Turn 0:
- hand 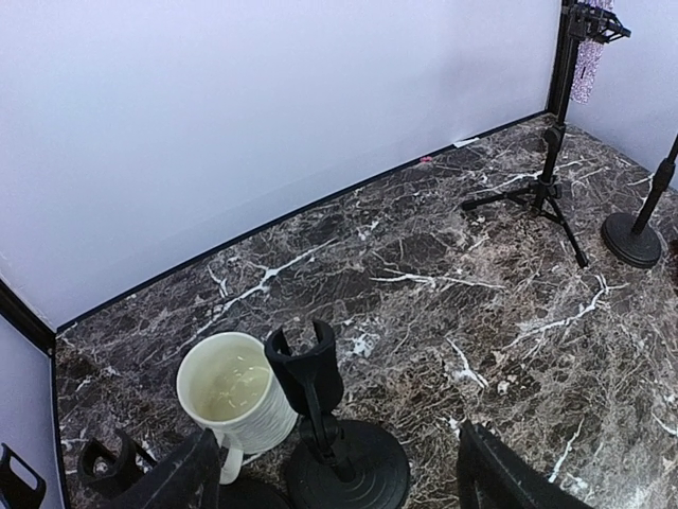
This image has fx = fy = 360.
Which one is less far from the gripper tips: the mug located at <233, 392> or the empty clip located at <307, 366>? The empty clip.
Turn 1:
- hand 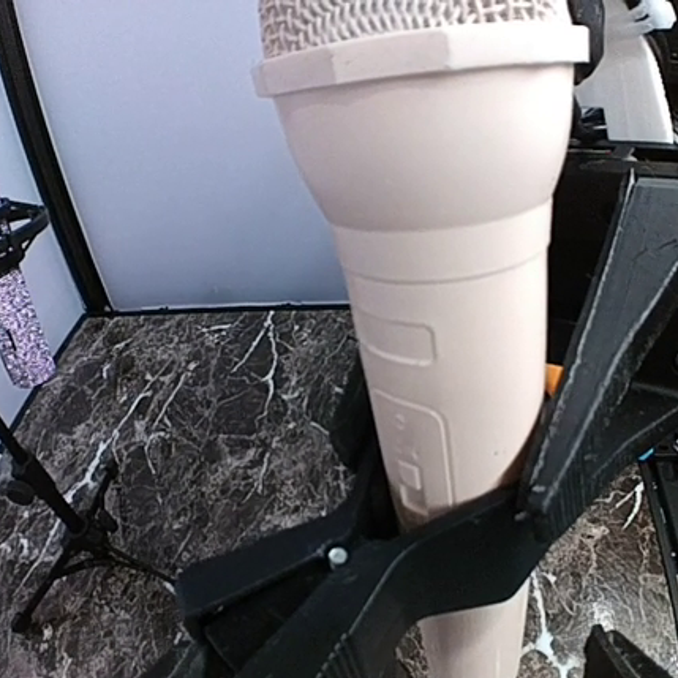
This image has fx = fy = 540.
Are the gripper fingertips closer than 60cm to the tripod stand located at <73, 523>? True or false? True.
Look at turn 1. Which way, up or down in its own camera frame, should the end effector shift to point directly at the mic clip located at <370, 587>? Up.
